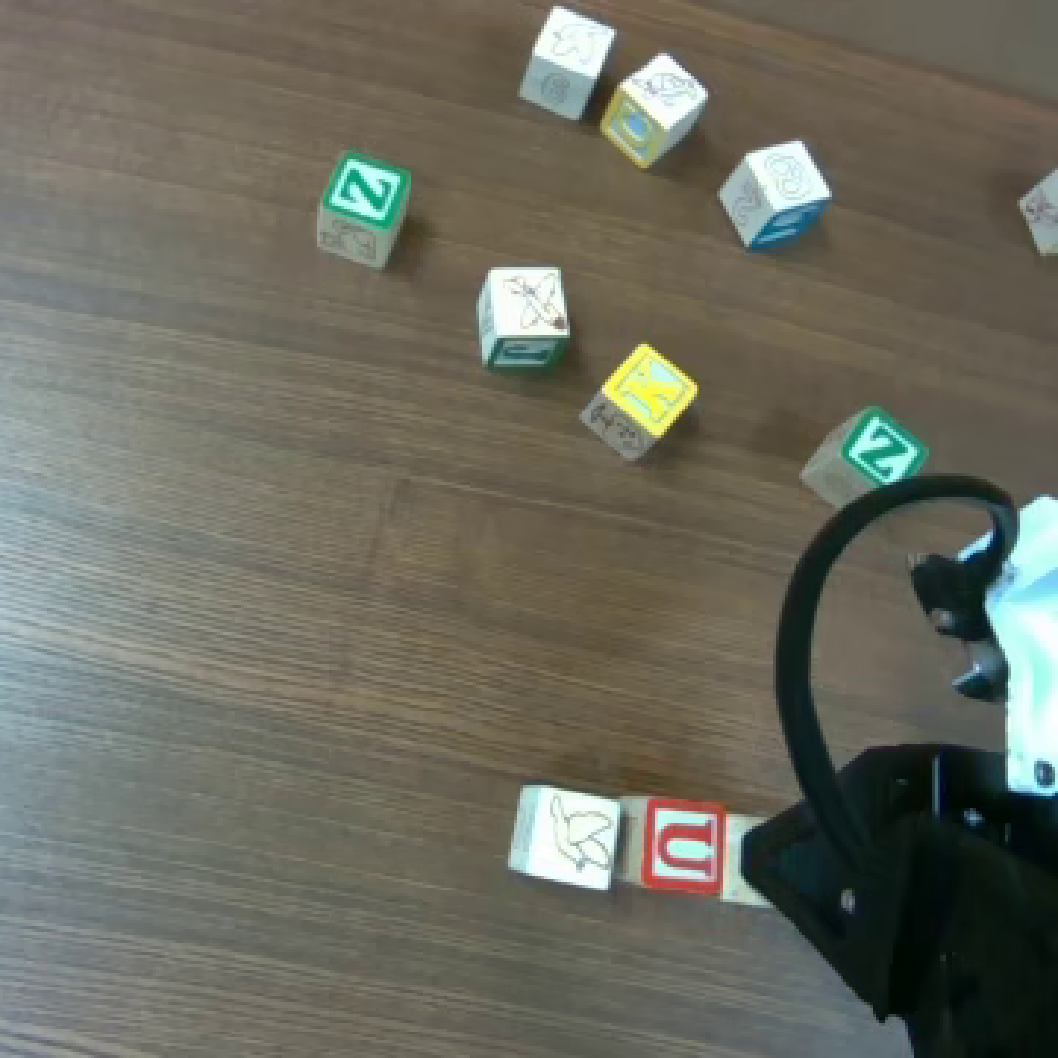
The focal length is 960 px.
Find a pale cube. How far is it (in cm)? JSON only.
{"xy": [556, 57], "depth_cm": 41.5}
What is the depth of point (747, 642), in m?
0.383
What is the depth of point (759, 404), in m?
0.414
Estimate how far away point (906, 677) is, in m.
0.388
